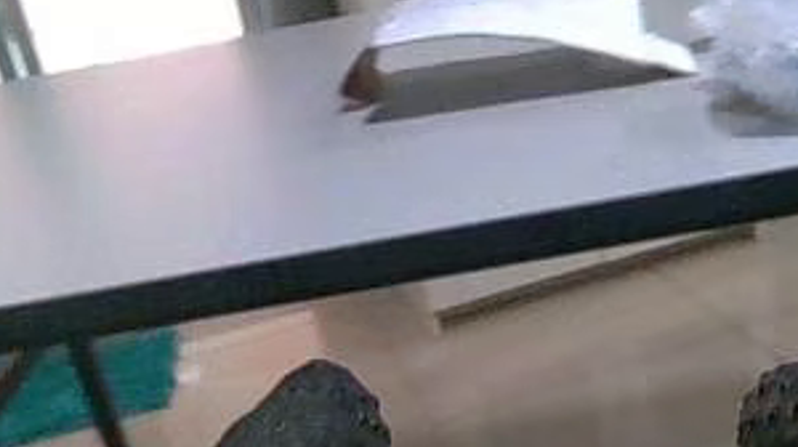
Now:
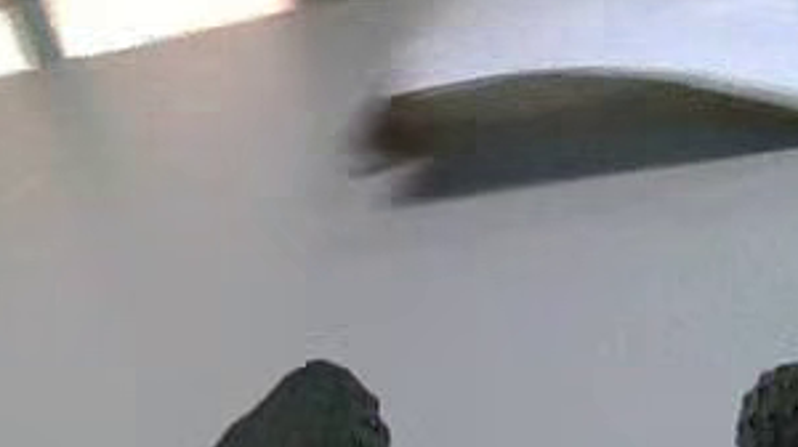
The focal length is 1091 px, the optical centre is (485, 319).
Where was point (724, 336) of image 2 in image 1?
[564, 163]
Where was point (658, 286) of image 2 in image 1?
[530, 147]
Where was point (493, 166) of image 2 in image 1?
[430, 105]
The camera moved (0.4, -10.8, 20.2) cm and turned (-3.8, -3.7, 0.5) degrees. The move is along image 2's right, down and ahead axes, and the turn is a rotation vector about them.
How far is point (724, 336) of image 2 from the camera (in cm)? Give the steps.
Same point in image 1: (564, 163)
Lens distortion: small
With the camera's turn undone = (564, 163) rotated by (3.8, 3.7, -0.5) degrees = (635, 86)
Disparity in y = 86 - 336 = -250 px
Pixels from centre = 86 - 319 = -233 px
Depth = (focal length × move down - pixels from centre × move ahead) / disparity = (1091 × (-10.8) - (-233) × 20.2) / (-250) = (-11782.8 - (-4706.6)) / (-250) = -7076.2 / (-250) = 28.3 cm
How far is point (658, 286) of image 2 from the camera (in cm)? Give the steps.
Same point in image 1: (530, 147)
Lens distortion: small
With the camera's turn undone = (530, 147) rotated by (3.8, 3.7, -0.5) degrees = (600, 70)
Disparity in y = 70 - 286 = -216 px
Pixels from centre = 70 - 319 = -249 px
Depth = (focal length × move down - pixels from centre × move ahead) / disparity = (1091 × (-10.8) - (-249) × 20.2) / (-216) = (-11782.8 - (-5029.8)) / (-216) = -6753 / (-216) = 31.3 cm
